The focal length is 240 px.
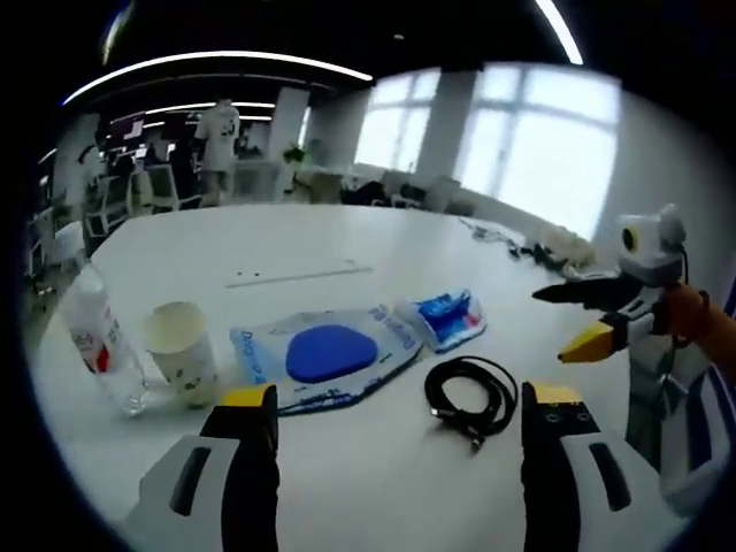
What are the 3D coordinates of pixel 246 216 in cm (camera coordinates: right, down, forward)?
(-46.2, -21.1, 65.0)

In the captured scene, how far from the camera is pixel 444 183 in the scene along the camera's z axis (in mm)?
2062

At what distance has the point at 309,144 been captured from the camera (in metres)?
4.988

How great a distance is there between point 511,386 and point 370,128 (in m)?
4.491

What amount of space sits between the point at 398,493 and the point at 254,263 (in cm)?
43.1

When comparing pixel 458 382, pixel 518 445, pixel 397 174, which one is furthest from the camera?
pixel 397 174

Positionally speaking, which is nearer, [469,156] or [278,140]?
[469,156]

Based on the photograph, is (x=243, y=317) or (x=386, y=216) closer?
(x=243, y=317)

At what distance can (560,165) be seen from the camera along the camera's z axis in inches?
66.74

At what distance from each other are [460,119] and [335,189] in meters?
1.822

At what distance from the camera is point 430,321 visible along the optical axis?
33.7cm

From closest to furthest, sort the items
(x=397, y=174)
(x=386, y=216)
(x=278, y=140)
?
(x=386, y=216) → (x=397, y=174) → (x=278, y=140)

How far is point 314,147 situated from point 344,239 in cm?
564.0

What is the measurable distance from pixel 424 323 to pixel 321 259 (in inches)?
10.83

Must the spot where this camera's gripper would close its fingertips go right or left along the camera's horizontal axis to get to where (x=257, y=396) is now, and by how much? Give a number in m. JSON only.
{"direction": "left", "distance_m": 0.057}

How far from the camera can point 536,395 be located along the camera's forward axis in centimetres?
8.9

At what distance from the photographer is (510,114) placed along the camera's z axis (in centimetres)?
193.3

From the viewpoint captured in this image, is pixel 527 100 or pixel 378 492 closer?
pixel 378 492

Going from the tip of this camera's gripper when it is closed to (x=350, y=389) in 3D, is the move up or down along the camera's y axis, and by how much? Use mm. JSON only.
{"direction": "down", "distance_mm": 53}

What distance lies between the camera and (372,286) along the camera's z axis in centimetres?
43.6

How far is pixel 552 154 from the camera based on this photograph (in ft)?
5.677

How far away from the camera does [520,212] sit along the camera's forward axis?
2.107 meters

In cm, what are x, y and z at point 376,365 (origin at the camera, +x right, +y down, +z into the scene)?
(-1.9, 9.1, 26.3)

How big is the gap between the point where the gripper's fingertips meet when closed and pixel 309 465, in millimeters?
119

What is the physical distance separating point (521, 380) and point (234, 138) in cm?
264.8

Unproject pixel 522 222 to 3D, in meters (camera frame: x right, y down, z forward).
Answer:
(1.265, -0.599, 2.102)

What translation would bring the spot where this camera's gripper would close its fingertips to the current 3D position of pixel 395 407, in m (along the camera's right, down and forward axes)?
(0.004, 0.074, 0.100)
